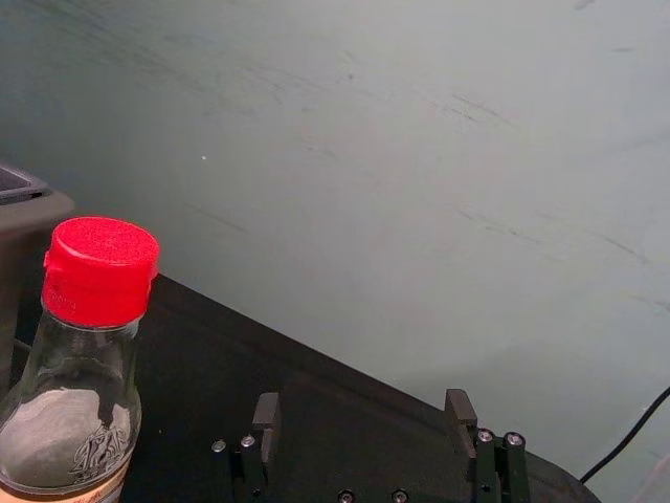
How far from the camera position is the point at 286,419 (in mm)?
310

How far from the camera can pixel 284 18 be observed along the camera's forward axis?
587mm

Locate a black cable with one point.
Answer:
(632, 433)

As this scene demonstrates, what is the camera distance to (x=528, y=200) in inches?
23.78

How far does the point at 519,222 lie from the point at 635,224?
153mm

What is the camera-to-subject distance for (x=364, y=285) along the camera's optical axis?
0.713m

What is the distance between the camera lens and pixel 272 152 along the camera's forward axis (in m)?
0.660

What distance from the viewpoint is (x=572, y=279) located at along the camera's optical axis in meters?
0.628

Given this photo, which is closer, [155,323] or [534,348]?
[155,323]

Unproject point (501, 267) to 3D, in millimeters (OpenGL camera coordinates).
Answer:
(264, -24, -647)

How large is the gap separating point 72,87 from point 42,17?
0.106 meters

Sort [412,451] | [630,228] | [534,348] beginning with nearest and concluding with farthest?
1. [412,451]
2. [630,228]
3. [534,348]

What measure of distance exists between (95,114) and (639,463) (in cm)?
110.3

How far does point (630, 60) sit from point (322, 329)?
605 mm

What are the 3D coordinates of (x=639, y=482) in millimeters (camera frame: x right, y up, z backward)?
(535, -404, -719)

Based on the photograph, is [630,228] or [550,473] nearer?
[550,473]

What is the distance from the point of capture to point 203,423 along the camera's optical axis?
0.920 ft

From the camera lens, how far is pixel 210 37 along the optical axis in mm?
612
